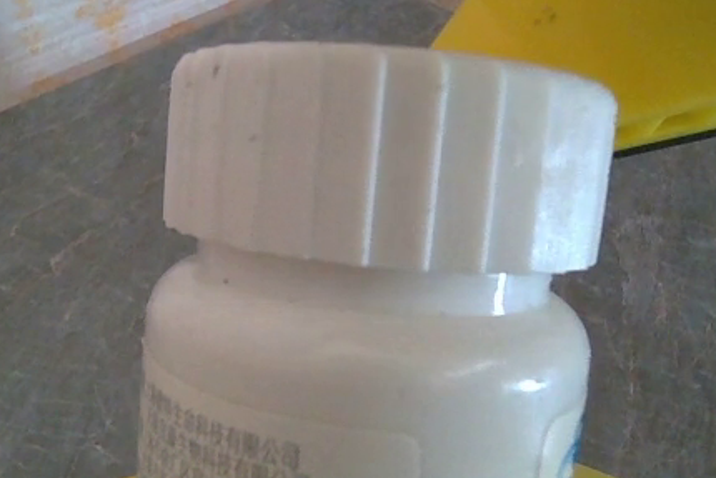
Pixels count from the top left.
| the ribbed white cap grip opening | 1.8 centimeters |
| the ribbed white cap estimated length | 4.4 centimeters |
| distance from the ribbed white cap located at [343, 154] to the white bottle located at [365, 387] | 1.9 centimeters |
